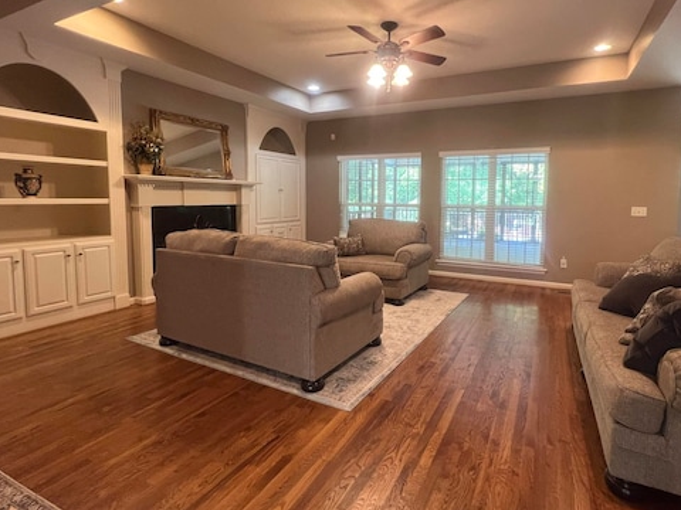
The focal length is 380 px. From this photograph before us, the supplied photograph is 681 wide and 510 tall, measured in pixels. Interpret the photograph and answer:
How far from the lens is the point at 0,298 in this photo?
3581 millimetres

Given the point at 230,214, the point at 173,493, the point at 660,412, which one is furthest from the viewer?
the point at 230,214

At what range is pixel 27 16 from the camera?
308 centimetres

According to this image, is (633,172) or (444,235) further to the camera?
(444,235)

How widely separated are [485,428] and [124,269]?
4.08m

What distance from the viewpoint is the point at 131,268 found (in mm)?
4604

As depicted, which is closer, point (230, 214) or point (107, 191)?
point (107, 191)

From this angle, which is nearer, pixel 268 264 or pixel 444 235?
pixel 268 264

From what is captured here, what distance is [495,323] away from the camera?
375 centimetres

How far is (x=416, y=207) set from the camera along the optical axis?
6038 millimetres

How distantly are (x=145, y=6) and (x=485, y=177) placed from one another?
4539 mm

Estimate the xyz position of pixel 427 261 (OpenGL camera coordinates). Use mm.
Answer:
(1216, -71, -5027)

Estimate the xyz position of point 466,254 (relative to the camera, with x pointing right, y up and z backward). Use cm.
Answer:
(200, 3, -571)

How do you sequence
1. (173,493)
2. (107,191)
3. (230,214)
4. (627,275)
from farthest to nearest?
(230,214), (107,191), (627,275), (173,493)

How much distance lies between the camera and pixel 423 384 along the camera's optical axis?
2626 mm

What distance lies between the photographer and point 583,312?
2.61 m

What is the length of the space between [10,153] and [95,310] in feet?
5.50

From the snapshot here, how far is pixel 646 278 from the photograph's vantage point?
7.97 ft

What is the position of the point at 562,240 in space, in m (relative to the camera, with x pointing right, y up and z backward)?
(3.12, 0.22, -4.93)

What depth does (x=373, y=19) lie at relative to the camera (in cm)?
333

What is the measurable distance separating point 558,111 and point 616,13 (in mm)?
1885

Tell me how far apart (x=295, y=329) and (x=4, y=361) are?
2341 millimetres

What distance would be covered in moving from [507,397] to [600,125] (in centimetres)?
410
